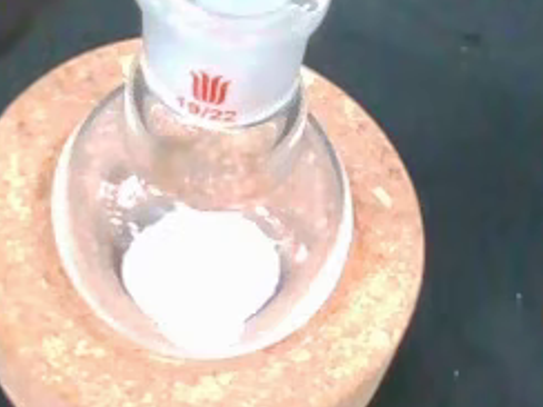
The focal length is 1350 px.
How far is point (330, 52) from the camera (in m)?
0.290
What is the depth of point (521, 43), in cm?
30.0
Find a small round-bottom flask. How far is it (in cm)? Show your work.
Position in the image: (203, 210)
Edges: (108, 97), (343, 174)
Span in the image = √((343 − 108)² + (174 − 97)²) = 247 px
True span ≈ 4.1 cm
Distance = focal length × true span / span in the image = 1350 × 4.1 / 247 = 22.4 cm
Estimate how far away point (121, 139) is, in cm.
21.5
